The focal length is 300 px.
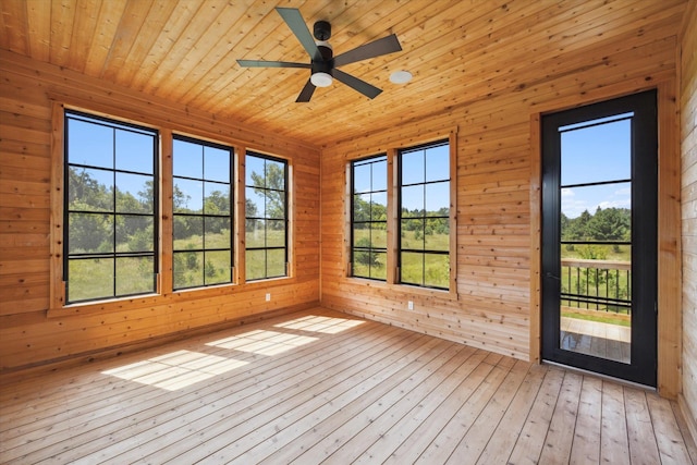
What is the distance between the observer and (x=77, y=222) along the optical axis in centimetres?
308

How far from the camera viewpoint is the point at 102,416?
214cm

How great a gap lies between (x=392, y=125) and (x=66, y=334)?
440 centimetres

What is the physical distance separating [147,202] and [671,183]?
5028 millimetres

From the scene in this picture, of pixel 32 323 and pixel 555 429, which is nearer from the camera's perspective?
pixel 555 429

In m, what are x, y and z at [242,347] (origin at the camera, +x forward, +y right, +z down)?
(3.42, -1.21, 1.31)

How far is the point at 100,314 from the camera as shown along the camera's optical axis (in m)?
3.11

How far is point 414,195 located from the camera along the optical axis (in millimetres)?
4180

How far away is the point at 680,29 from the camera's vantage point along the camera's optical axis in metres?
2.23

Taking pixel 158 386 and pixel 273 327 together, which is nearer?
pixel 158 386

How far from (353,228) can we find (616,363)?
345 centimetres

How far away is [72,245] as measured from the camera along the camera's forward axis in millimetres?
3047

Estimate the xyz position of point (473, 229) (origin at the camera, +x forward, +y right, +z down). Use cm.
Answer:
(349, 145, -4)

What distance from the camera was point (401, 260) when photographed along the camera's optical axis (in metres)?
4.34

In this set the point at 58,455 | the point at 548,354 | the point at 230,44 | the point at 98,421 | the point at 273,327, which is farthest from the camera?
the point at 273,327

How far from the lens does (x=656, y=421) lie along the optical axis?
2.09 metres

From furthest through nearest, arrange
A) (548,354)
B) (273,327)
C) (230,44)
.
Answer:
1. (273,327)
2. (548,354)
3. (230,44)

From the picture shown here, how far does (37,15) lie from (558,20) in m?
3.79

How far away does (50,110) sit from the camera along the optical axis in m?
2.86

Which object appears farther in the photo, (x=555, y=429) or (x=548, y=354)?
(x=548, y=354)

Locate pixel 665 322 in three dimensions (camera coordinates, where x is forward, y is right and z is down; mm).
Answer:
(2389, 2520, 717)

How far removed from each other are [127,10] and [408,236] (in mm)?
3601

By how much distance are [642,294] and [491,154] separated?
1.84m
